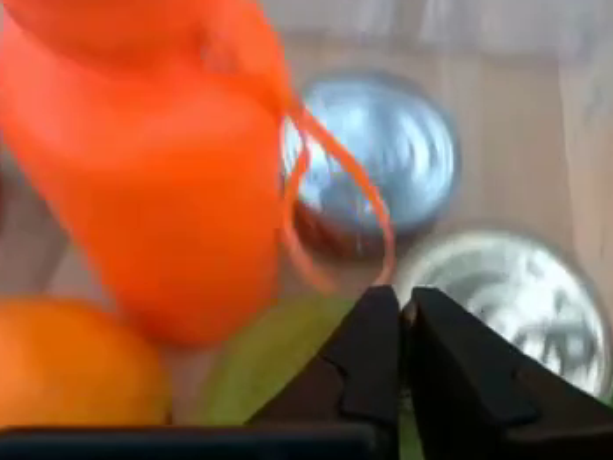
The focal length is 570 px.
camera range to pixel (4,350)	16.4cm
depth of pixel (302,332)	14.4cm
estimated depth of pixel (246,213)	15.8cm
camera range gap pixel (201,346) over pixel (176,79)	11.4cm
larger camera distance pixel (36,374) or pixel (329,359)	pixel (36,374)
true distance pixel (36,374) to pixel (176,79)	9.4cm
